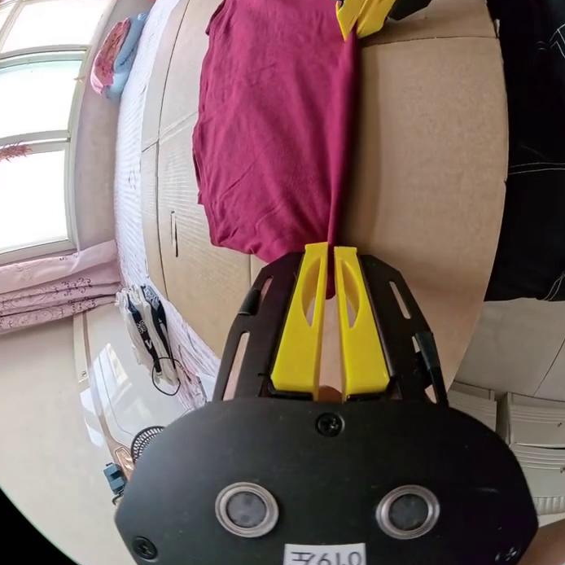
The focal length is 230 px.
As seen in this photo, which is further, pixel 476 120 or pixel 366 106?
pixel 366 106

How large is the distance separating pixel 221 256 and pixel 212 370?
557 millimetres

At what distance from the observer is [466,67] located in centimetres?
10.2

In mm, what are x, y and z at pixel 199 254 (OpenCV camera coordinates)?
(-228, -71, 606)

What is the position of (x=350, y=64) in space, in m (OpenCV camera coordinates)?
(0.066, -0.240, 0.172)

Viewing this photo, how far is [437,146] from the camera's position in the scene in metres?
0.157

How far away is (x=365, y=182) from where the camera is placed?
22.3cm

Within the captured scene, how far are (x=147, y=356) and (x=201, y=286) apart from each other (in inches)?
38.61

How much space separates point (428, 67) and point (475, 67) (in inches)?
1.96

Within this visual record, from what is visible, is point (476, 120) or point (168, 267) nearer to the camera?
point (476, 120)

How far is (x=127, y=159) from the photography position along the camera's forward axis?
150.9 cm

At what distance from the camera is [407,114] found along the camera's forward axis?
0.540ft

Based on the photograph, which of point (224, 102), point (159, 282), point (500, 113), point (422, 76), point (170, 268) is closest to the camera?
point (500, 113)

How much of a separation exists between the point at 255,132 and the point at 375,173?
0.201m

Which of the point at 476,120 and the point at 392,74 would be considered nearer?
the point at 476,120

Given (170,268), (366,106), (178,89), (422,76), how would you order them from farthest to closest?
(170,268)
(178,89)
(366,106)
(422,76)

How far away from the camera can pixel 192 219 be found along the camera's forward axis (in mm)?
593

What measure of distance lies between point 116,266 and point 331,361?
10.870 ft

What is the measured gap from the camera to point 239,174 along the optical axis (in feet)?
1.144

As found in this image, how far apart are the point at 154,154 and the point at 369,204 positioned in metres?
0.975

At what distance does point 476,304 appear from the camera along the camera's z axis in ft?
0.570

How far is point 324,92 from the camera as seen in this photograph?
20.6cm

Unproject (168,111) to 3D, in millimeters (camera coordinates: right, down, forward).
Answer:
(-438, -581, 628)
